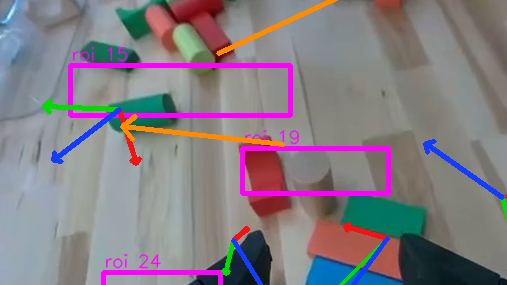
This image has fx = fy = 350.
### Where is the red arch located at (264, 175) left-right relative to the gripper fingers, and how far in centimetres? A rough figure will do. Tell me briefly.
Something like 4 centimetres to the left.

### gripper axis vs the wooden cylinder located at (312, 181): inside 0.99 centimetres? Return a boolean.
false

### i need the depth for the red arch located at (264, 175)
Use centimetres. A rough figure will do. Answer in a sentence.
It's about 31 centimetres away.

